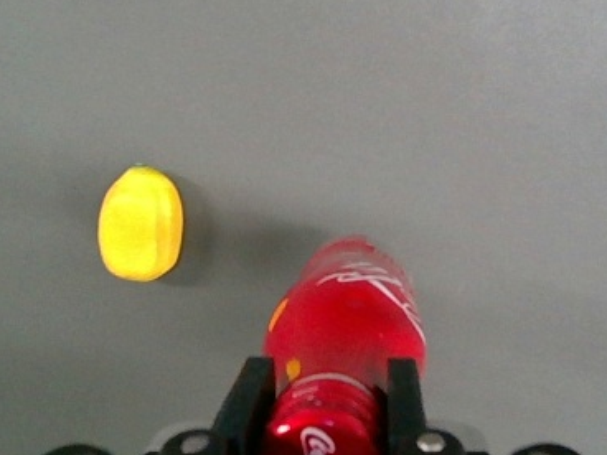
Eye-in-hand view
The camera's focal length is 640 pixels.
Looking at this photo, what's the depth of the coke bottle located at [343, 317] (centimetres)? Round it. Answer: It's about 18 cm away.
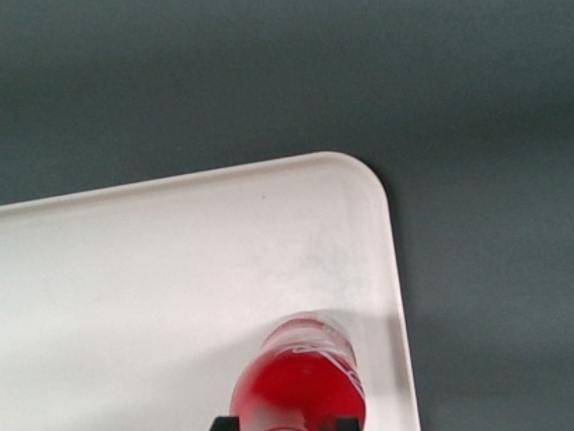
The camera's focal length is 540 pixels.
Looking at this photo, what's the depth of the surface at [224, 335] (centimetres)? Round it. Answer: It's about 32 cm away.
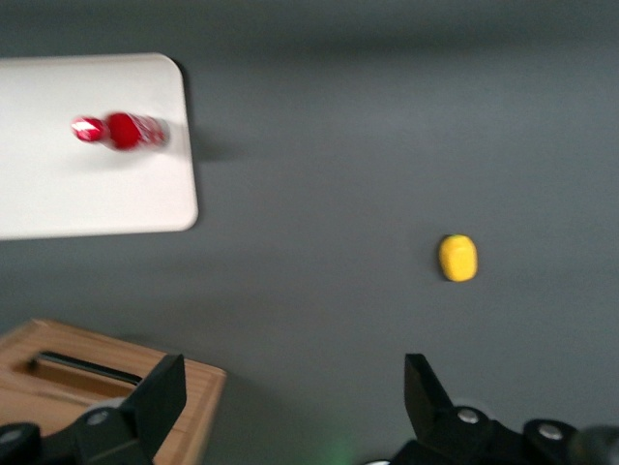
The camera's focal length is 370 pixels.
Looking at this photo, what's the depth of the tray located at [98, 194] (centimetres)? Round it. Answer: It's about 59 cm away.
